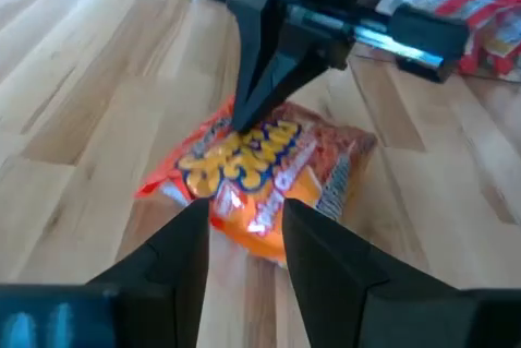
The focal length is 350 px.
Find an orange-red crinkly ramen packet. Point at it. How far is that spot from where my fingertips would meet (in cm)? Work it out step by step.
Where the fingertips would meet: at (252, 216), depth: about 11.0 cm
Orange-red crinkly ramen packet: at (298, 158), depth: about 20.9 cm
Forward = object depth - fingertip depth = 20.9 - 11.0 = 9.9 cm
Right of the fingertips: about 3.7 cm
Down from the fingertips: about -1.7 cm
Straight-line distance = sqrt(forward^2 + right^2 + down^2) = sqrt(9.9^2 + 3.7^2 + (-1.7)^2) = 10.7 cm
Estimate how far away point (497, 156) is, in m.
0.301
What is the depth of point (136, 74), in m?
0.317
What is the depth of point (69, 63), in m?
0.315
